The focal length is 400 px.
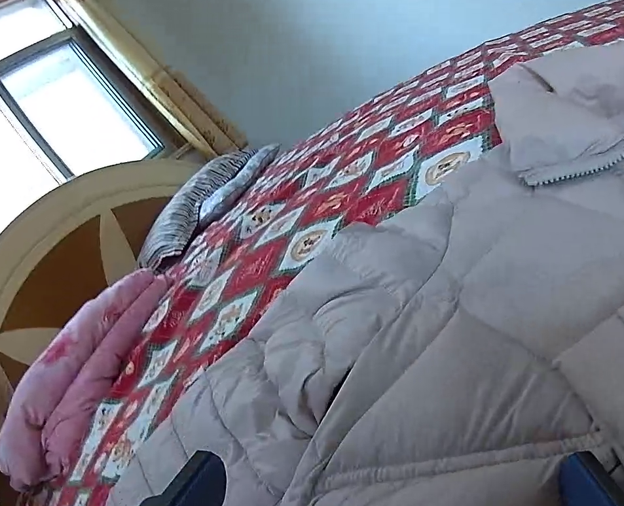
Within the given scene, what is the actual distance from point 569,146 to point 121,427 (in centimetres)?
58.2

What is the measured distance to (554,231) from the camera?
176 millimetres

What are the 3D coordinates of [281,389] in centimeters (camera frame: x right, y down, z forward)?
(-1.8, 7.4, 21.2)

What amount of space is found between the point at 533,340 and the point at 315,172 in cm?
69.0

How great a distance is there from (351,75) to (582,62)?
6.582ft

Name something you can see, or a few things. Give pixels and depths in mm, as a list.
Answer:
- cream headboard [80, 240]: 1288 mm
- striped pillow [181, 212]: 1293 mm
- beige quilted puffer jacket [518, 345]: 131 mm
- folded pink blanket [80, 371]: 681 mm

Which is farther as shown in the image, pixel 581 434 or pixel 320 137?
pixel 320 137

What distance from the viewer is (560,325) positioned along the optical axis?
127 mm

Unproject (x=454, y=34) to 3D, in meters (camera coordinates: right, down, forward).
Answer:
(0.641, -1.156, 1.763)

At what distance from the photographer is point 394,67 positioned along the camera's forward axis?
1.969 metres

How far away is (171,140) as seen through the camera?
191.0 cm

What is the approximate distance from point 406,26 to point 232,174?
1.200 meters

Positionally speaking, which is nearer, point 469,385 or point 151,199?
point 469,385

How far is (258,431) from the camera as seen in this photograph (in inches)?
8.19

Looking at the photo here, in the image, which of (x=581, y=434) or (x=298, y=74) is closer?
(x=581, y=434)

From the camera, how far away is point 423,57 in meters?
1.887

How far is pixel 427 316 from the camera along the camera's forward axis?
0.587 feet

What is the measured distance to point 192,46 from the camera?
2.192m
